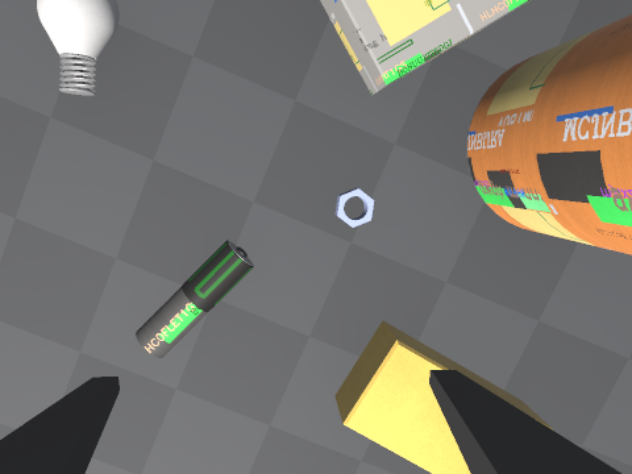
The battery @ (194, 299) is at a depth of 17.9 cm.
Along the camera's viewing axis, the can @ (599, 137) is 11.6 cm out.
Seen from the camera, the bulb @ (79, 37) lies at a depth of 15.7 cm.
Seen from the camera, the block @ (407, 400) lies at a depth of 18.1 cm.
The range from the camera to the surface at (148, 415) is 19.8 cm.
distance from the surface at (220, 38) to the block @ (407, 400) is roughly 14.7 cm
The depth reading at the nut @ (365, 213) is 18.9 cm.
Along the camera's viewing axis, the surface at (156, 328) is 18.0 cm out.
